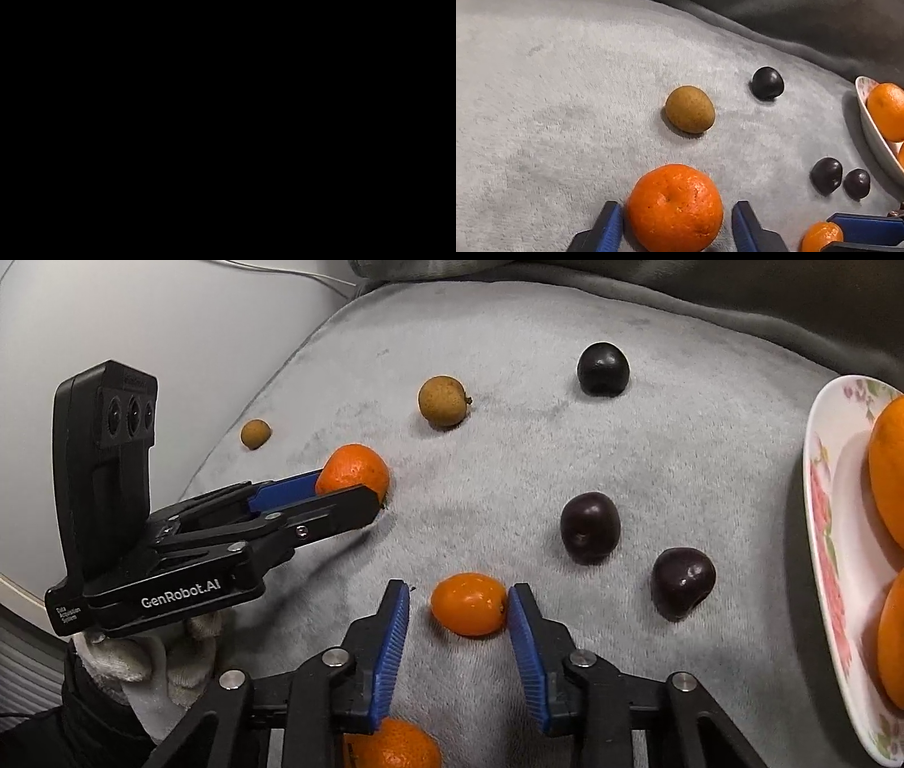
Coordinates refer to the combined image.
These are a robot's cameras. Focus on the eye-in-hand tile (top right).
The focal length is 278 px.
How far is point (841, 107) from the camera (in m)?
0.269
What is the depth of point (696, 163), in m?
0.154
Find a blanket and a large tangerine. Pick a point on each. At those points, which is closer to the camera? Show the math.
Blanket: at (503, 89), depth ≈ 13.4 cm
Large tangerine: at (675, 211), depth ≈ 10.5 cm
Comparison: 10.5 < 13.4
Answer: large tangerine
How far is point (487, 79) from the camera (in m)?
0.134
